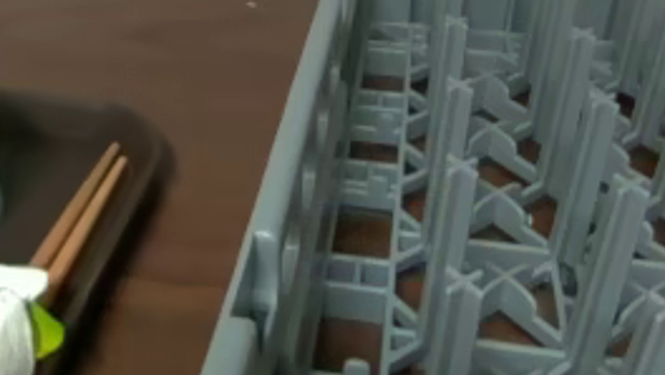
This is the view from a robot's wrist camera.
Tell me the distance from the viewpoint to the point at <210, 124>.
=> The camera is 440mm from the point at <210, 124>.
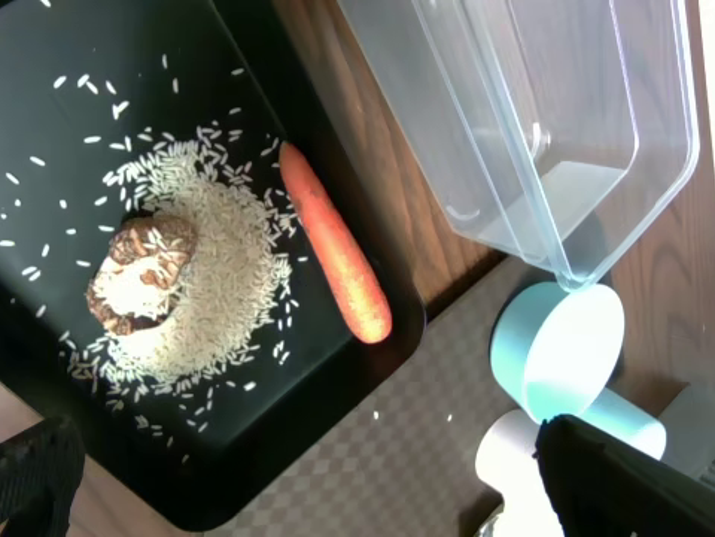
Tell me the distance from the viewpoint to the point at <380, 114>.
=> The camera is 296mm from the point at <380, 114>.
